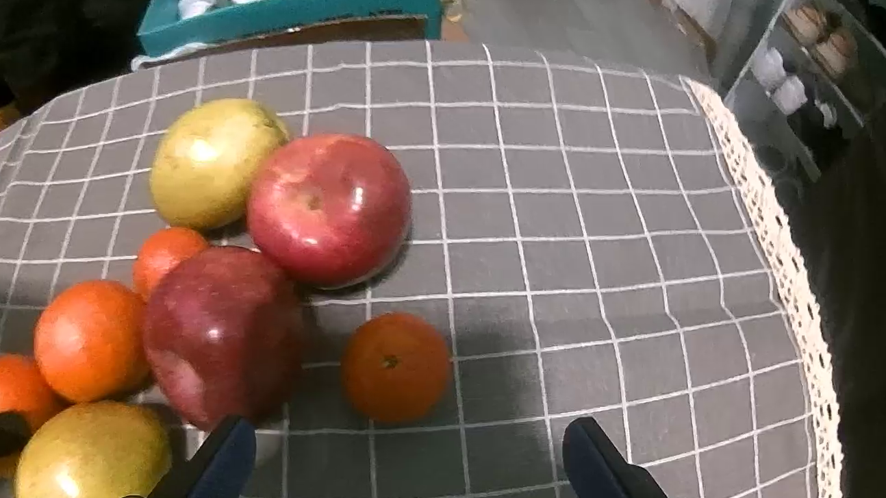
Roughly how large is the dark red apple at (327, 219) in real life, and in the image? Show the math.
Real span: about 6.5 cm
Edge pixels: (323, 287), (334, 134)
Span in pixels = sqrt((334 - 323)^2 + (287 - 134)^2) = 153 px
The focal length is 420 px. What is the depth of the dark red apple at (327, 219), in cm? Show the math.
Distance from the camera = focal length * real span / span in pixels = 420 * 6.5 / 153 = 17.8 cm
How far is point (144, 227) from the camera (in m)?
0.219
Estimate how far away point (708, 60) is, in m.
0.955
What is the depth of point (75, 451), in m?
0.119
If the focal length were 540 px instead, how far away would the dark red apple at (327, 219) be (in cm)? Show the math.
Distance from the camera = focal length * real span / span in pixels = 540 * 6.5 / 153 = 22.9 cm
